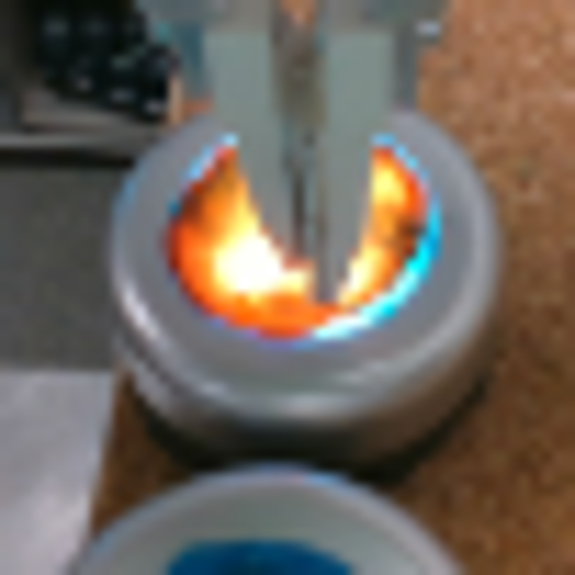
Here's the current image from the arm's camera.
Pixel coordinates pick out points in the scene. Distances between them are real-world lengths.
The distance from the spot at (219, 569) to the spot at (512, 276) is four inches.
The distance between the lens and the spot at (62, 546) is twenty-five inches.
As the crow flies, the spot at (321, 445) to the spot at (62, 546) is nineteen inches.
